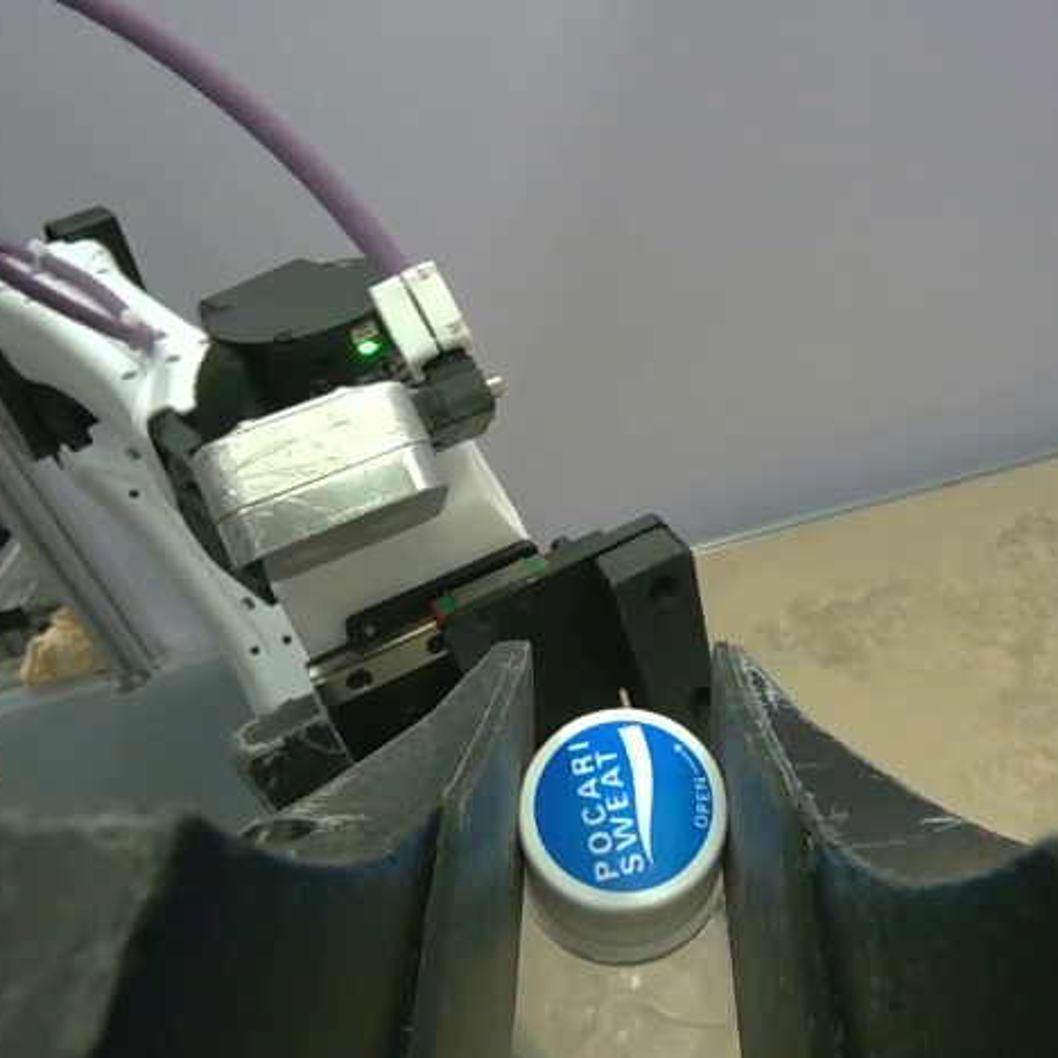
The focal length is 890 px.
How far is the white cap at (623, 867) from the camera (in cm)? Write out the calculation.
Physical size ≈ 3.4 cm
Edges: (623, 708), (623, 961)
Size in pixels = 961 − 708 = 253 px
Depth = focal length × physical size / size in pixels = 890 × 3.4 / 253 = 12.0 cm
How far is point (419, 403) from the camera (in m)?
0.175
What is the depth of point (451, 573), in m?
0.214
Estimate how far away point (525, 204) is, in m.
0.671
